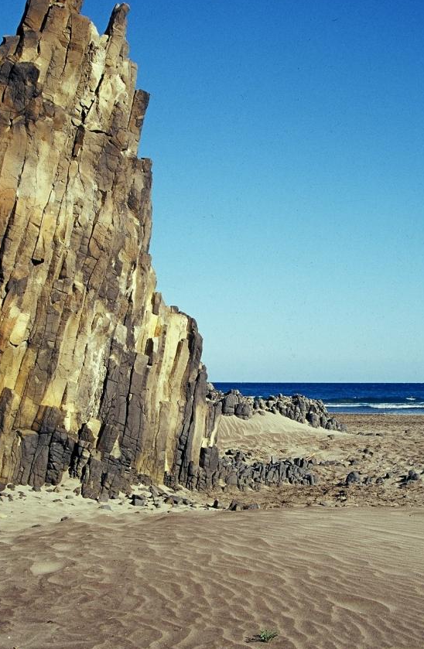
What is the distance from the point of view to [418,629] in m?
7.04

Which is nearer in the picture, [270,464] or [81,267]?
[81,267]

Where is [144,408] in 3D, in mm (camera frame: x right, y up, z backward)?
(-1868, -2307, -17399)

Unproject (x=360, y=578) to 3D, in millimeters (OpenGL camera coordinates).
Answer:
(2130, -3642, -9000)

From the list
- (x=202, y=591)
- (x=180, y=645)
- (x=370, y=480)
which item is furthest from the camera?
(x=370, y=480)

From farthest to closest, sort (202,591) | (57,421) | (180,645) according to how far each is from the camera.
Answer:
(57,421) > (202,591) > (180,645)

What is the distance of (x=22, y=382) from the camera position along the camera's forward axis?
1468cm

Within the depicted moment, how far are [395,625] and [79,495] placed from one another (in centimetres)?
937

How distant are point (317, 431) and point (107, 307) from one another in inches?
796

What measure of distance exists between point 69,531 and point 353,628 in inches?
258

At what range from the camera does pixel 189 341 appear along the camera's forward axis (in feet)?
64.2

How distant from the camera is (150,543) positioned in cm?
1104

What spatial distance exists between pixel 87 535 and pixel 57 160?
349 inches

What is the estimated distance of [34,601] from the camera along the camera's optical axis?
25.2 feet

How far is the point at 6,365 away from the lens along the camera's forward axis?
14384 mm

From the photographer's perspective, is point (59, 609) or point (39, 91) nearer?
point (59, 609)

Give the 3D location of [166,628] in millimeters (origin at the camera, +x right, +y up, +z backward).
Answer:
(-496, -3333, -6828)

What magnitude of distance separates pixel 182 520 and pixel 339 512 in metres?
4.26

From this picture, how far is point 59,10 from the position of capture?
1583cm

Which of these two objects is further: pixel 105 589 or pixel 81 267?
pixel 81 267

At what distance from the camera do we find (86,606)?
751 cm

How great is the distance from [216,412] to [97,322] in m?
6.42

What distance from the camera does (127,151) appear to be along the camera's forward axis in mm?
17639
